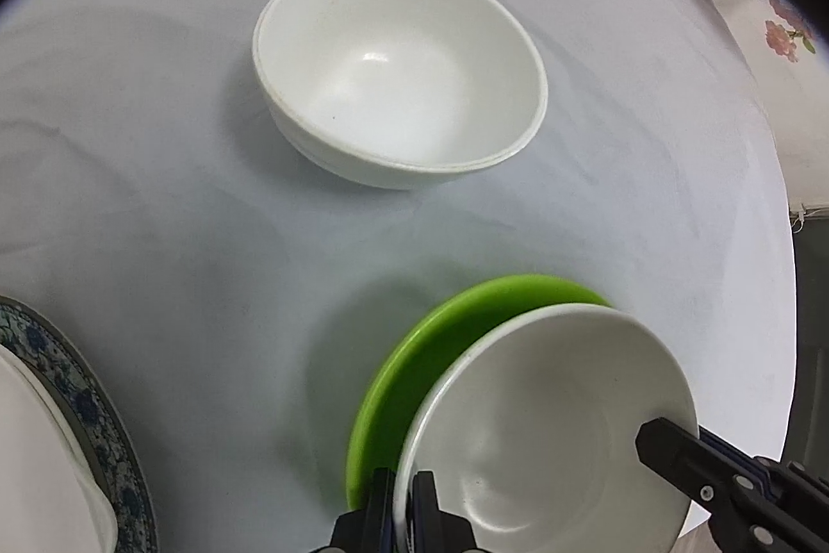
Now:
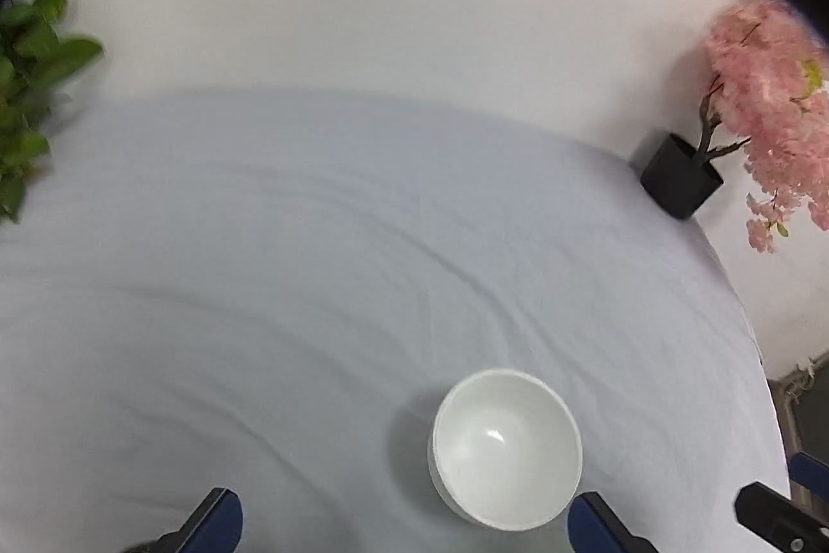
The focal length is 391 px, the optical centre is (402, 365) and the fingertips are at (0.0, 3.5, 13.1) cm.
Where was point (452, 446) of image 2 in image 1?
[322, 86]
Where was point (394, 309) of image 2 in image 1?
out of view
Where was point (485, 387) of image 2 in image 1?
out of view
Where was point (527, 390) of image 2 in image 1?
out of view
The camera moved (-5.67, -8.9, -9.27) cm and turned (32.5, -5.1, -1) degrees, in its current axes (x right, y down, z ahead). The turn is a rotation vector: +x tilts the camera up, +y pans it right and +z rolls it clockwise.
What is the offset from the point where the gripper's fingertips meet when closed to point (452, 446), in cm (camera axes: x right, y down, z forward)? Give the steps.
In image 1: (322, 86)
Lens distortion: too large to triangulate
Depth ≈ 28.3 cm
Right of the camera ≈ 3.7 cm
Down from the camera ≈ 6.0 cm
Offset = (right, down, depth) - fingertips = (3.7, 6.0, 28.3) - (0.0, 3.5, 13.1) = (3.7, 2.5, 15.2) cm
Between the fingers? no
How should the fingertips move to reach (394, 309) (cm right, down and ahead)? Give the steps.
In image 1: out of view, so can't triangulate
Depth ≈ 32.4 cm
Right of the camera = (x - centre x) * depth / focal length = (394 - 402) * 32.4 / 391 = -0.7 cm
Down from the camera = (y - centre y) * depth / focal length = (309 - 365) * 32.4 / 391 = -4.6 cm
Offset = (right, down, depth) - fingertips = (-0.7, -4.6, 32.4) - (0.0, 3.5, 13.1) = (-0.7, -8.1, 19.3) cm
Between the fingers? no
